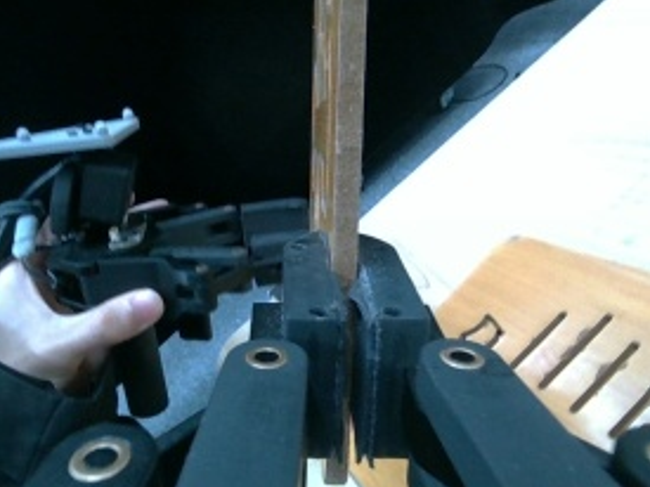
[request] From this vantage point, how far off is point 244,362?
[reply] about 0.070 meters
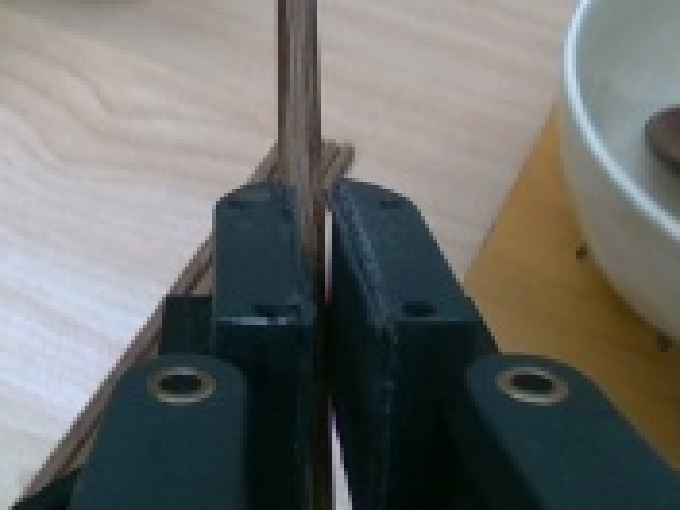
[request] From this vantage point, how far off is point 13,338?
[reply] about 0.236 meters
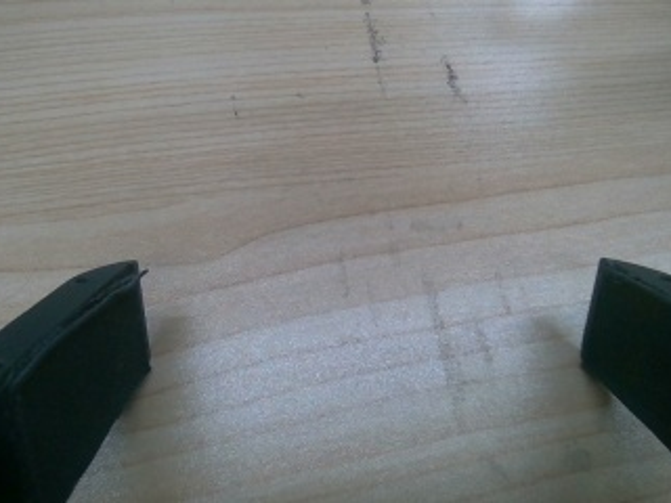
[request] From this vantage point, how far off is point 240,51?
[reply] about 0.144 meters
